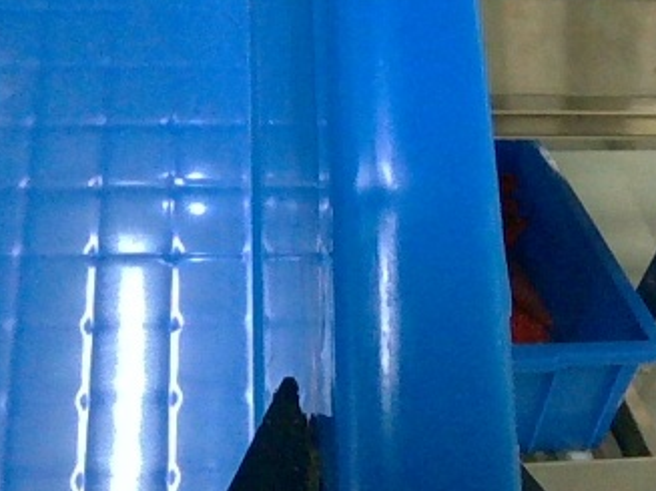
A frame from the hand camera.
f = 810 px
shallower of point (538, 413) and point (378, 345): Point (378, 345).
point (626, 307)–point (155, 103) distance: 73.3 cm.
greater camera distance (point (85, 147), point (626, 307)): Point (626, 307).
point (103, 187) range from camera: 24.2 cm.
